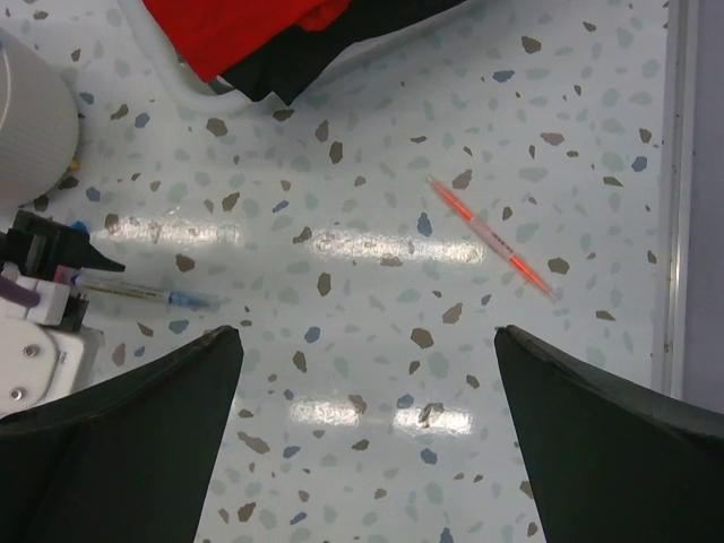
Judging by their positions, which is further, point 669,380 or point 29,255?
point 669,380

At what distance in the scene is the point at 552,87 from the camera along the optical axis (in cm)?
40.0

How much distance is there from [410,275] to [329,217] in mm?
88

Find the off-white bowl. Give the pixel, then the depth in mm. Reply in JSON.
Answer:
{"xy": [28, 113], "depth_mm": 329}

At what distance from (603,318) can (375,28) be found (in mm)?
300

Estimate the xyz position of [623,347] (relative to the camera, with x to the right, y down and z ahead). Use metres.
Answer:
(0.222, 0.061, 0.387)

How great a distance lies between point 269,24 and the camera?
0.848ft

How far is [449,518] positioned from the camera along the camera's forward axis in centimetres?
38.4

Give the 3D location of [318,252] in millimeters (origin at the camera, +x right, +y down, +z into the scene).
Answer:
(-47, -23, 398)

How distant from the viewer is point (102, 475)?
74mm

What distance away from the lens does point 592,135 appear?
39.7 centimetres

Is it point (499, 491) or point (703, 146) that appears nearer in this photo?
point (499, 491)

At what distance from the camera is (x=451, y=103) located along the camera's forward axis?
1.319 feet

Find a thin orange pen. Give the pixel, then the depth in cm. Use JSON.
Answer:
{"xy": [492, 235], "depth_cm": 38.7}

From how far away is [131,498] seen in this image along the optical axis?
0.08 metres

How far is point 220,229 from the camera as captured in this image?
15.81 inches

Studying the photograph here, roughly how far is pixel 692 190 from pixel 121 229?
0.53 metres

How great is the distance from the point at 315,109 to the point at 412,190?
11.6cm
